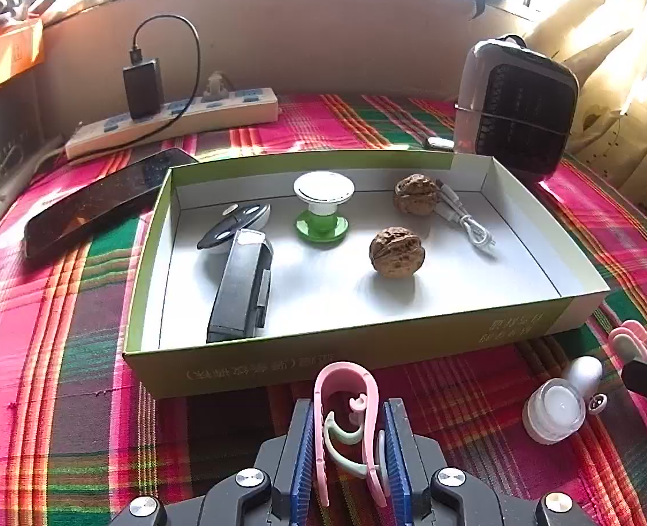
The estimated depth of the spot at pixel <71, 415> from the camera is 12.6 cm.
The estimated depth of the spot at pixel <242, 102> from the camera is 36.8 cm.
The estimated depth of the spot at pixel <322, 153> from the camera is 23.4 cm.
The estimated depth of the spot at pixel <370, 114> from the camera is 43.0 cm.
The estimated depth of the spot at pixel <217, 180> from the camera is 23.1 cm.
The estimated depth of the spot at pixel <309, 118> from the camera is 40.1 cm.
